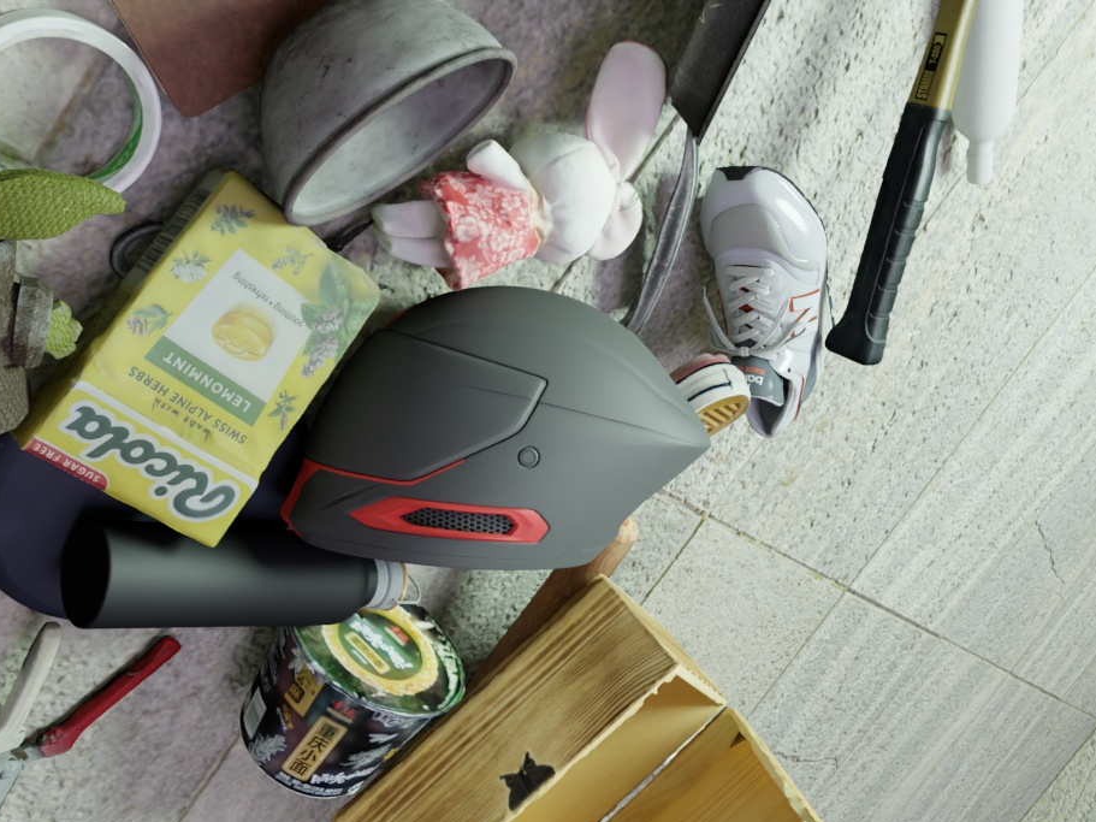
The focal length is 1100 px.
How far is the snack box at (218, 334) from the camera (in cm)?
59.9
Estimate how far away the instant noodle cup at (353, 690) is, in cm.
78.4
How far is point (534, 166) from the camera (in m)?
0.64
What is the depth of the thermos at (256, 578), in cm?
69.3
